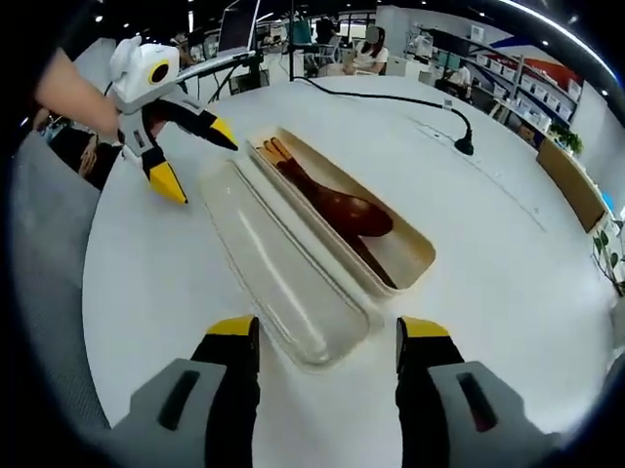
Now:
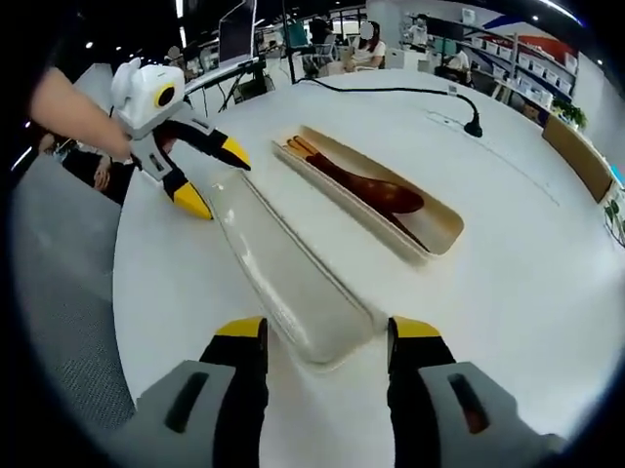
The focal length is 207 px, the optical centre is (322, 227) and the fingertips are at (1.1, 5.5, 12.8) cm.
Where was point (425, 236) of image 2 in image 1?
[391, 263]
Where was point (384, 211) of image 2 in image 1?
[345, 232]
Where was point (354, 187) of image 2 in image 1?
[319, 201]
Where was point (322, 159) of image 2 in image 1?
[294, 166]
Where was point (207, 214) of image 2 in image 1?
[181, 197]
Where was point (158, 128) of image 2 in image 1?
[148, 105]
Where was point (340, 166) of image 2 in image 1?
[310, 175]
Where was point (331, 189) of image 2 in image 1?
[295, 201]
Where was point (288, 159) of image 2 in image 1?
[260, 162]
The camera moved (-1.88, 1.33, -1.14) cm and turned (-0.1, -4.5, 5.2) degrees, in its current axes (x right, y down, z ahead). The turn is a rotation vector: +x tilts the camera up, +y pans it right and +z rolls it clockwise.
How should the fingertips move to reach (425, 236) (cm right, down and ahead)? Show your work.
Same point in image 1: (391, 263)
Lens distortion: small
Without the rotation = (391, 263) rotated by (0.1, 4.5, -5.2) degrees = (413, 256)
Shift in y = 256 - 236 = 20 px
Pixels from centre = 256 - 227 = 29 px
Depth = (focal length * move down - pixels from centre * move ahead) / shift = (207 * 1.33 - 29 * (-1.14)) / 20 = (275.31 - (-33.06)) / 20 = 308.37 / 20 = 15.4 cm
Right of the camera ~ 8.3 cm
Down from the camera ~ 0.7 cm
From the fingertips = (right, down, depth) - fingertips = (8.3, 0.7, 15.4) - (1.1, 5.5, 12.8) = (7.2, -4.8, 2.6) cm
Is that point where the fingertips would close? no
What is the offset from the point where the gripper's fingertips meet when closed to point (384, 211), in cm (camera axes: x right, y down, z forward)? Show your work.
Same point in image 1: (345, 232)
Lens distortion: too large to triangulate
Depth by eye ~ 16.1 cm
Right of the camera = (x - centre x) * depth / focal length = (384 - 322) * 16.1 / 207 = 4.8 cm
Down from the camera = (y - centre y) * depth / focal length = (211 - 227) * 16.1 / 207 = -1.2 cm
From the fingertips = (right, down, depth) - fingertips = (4.8, -1.2, 16.1) - (1.1, 5.5, 12.8) = (3.7, -6.7, 3.3) cm
Is that point where the fingertips would close? no
